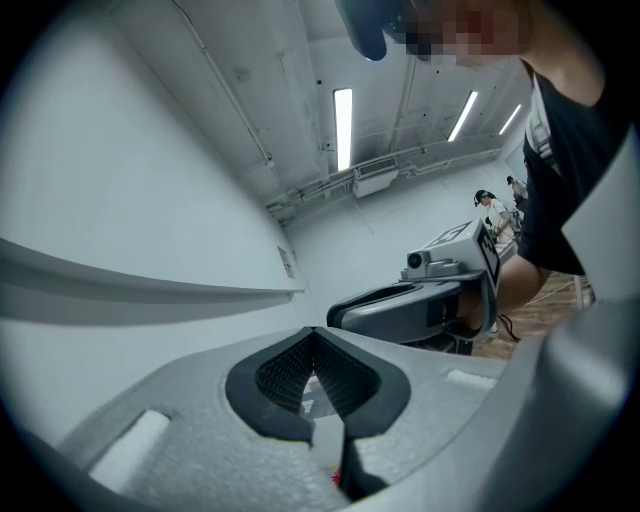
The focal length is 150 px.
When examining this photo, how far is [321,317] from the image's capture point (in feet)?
9.480

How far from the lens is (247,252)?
1348mm

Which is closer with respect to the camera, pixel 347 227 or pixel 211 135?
pixel 211 135

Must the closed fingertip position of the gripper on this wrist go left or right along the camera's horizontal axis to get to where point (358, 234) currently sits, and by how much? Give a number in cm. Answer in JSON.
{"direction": "right", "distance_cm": 90.0}

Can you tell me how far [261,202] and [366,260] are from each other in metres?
2.325

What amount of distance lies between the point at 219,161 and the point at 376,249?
119.94 inches

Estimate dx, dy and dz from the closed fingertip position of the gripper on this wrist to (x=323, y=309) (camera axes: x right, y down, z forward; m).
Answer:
(0.137, 1.096, 2.815)

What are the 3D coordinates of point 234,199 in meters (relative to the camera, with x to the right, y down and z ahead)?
(-0.898, -0.584, 1.496)

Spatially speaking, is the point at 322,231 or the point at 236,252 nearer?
the point at 236,252

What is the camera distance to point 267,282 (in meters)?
1.484

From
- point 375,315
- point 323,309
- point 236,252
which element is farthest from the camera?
point 323,309

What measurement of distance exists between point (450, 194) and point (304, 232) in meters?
3.927

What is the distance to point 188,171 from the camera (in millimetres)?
821

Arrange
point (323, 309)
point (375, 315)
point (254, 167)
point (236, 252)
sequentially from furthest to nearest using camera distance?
point (323, 309)
point (254, 167)
point (236, 252)
point (375, 315)

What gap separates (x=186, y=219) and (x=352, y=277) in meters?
2.815

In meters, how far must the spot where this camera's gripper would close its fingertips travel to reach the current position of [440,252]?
0.135

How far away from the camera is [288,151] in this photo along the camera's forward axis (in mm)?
2081

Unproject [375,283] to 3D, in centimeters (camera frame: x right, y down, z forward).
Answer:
(119.3, 62.6, 289.5)

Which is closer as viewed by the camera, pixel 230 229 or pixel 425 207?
pixel 230 229

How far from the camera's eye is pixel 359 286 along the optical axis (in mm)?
2932

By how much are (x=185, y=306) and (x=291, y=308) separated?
1.666m

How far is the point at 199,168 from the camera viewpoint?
0.974 m

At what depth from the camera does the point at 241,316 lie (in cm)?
107.5

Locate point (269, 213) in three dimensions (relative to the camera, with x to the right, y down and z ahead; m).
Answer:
(-0.918, -0.768, 2.847)

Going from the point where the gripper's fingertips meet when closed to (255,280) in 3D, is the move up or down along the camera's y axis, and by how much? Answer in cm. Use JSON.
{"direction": "down", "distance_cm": 19.3}

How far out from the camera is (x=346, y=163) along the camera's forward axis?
6.801 ft

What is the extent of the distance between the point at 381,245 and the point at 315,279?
1.565 metres
